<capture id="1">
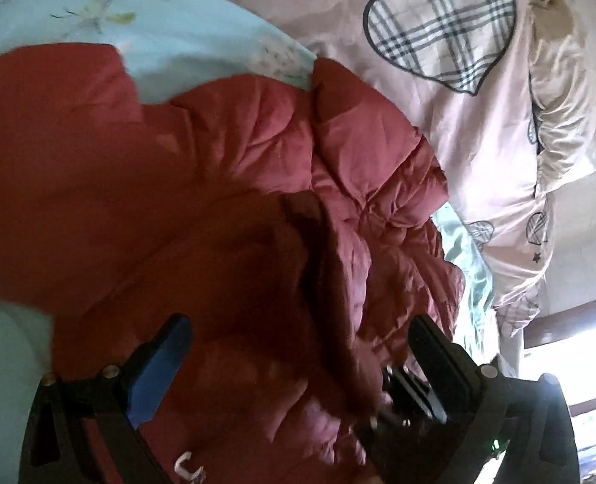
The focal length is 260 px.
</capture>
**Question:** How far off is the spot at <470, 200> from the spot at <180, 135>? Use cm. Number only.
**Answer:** 56.9

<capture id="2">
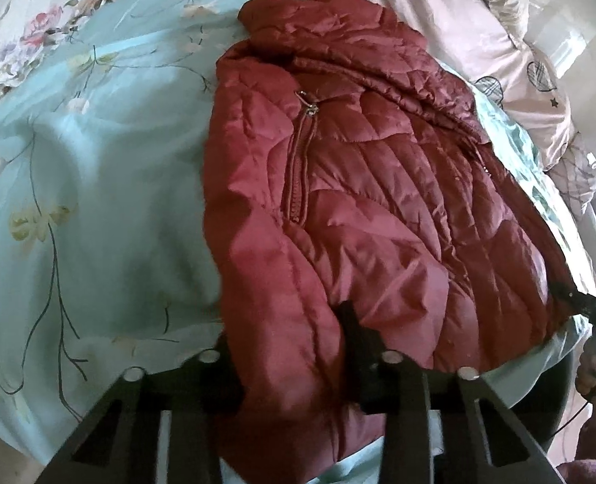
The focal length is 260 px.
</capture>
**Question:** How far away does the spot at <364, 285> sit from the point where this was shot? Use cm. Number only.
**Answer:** 14.1

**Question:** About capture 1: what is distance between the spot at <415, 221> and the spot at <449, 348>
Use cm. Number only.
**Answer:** 29.6

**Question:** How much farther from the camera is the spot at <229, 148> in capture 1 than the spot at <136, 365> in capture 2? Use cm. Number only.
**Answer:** 5.6

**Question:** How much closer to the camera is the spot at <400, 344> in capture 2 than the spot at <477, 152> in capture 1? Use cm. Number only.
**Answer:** 21.0

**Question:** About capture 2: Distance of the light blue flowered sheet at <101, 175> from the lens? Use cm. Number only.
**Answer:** 14.3

